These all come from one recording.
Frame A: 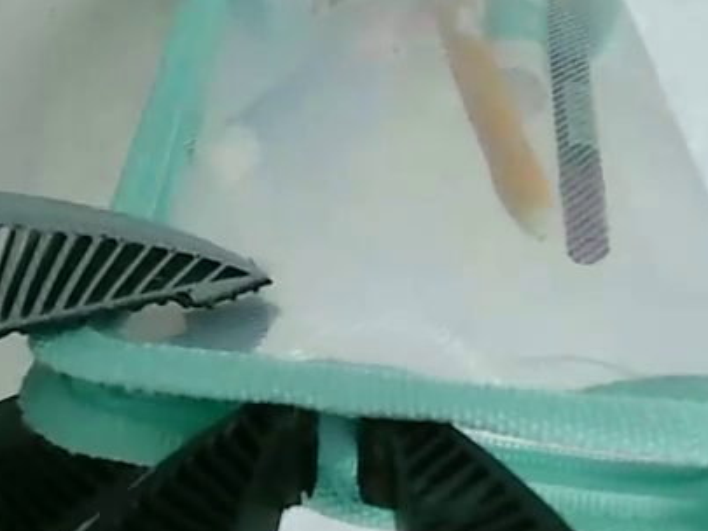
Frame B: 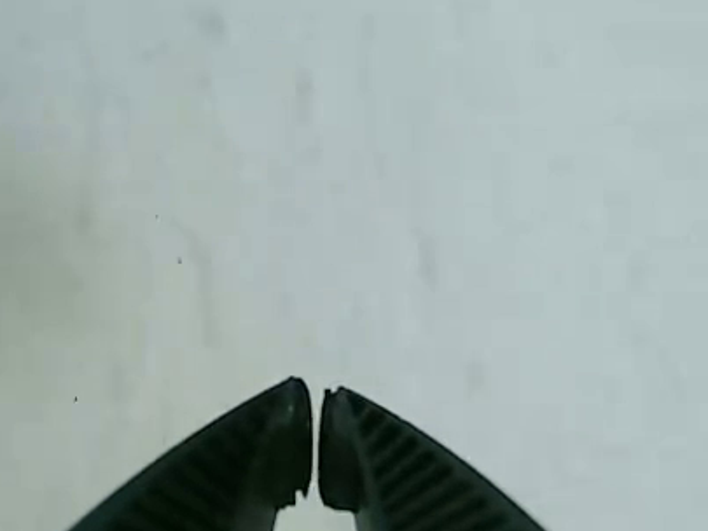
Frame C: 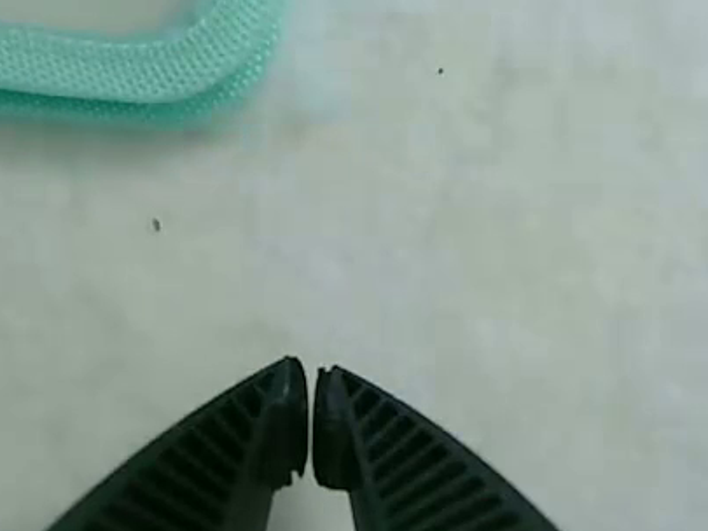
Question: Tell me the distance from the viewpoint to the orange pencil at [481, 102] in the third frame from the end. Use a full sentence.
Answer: The distance from the camera to the orange pencil at [481, 102] in the third frame from the end is 209 mm.

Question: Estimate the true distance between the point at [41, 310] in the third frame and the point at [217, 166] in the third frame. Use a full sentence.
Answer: The direct distance between the point at [41, 310] in the third frame and the point at [217, 166] in the third frame works out to 48 mm.

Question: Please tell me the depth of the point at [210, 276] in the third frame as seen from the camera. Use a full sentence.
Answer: The estimated depth of the point at [210, 276] in the third frame from the camera is 170 mm.

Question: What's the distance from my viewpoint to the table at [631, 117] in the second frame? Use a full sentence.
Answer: Relative to the camera, the table at [631, 117] in the second frame sits at a depth of 250 mm.

